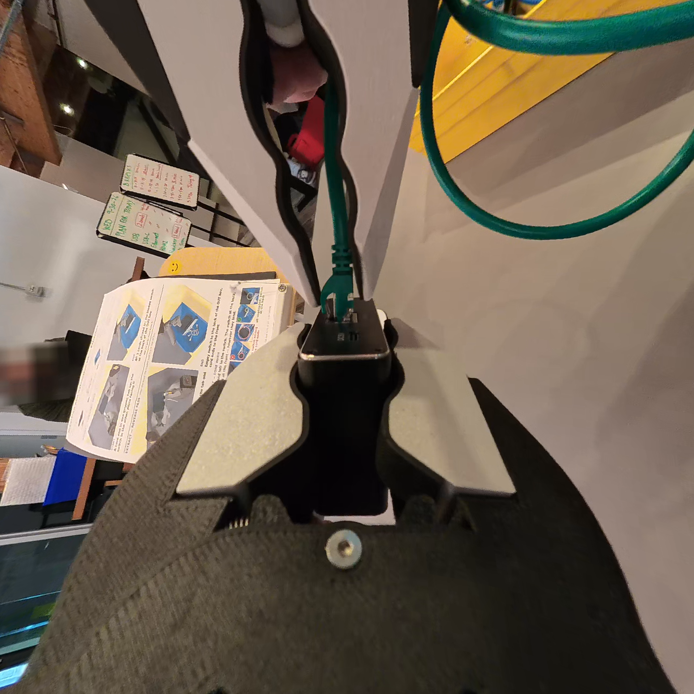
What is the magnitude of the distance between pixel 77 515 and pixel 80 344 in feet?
2.581

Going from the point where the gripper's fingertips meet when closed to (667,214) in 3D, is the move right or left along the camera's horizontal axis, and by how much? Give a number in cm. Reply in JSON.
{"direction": "right", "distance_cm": 26.2}

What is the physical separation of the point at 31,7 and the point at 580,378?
8.547 m

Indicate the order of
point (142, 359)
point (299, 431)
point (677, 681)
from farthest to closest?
point (142, 359)
point (677, 681)
point (299, 431)

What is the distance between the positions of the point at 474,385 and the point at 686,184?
0.308 metres

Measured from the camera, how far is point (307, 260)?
10.1 centimetres

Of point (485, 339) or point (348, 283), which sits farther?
point (485, 339)

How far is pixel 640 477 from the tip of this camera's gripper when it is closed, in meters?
0.265

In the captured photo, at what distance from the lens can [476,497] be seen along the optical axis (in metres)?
0.061

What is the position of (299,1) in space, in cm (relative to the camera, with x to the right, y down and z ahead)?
(-1.2, -9.0, 7.5)

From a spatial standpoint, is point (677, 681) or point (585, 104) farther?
point (585, 104)

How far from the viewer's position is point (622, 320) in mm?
249

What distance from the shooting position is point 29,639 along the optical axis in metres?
3.324

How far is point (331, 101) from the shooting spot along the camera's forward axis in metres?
0.100

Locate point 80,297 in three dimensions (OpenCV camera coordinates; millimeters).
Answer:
(-3282, -607, 3580)

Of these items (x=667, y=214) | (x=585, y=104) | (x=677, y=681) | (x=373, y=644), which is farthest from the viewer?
(x=585, y=104)

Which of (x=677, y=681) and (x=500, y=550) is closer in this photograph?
(x=500, y=550)

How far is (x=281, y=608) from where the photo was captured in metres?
0.043

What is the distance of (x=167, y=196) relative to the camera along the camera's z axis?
1454 millimetres

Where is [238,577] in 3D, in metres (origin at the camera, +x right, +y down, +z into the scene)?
(-0.017, 0.036, 0.046)

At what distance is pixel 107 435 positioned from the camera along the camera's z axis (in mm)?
437

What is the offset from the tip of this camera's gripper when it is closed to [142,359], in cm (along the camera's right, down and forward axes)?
(-31.3, 3.0, 30.4)

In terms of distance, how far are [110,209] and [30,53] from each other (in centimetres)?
531.7

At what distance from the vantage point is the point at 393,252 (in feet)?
1.673

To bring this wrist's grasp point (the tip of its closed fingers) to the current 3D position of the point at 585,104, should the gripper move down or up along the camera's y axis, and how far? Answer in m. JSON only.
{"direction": "up", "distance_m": 0.242}

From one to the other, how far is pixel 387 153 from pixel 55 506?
6.245ft

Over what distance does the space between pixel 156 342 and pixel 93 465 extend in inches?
48.99
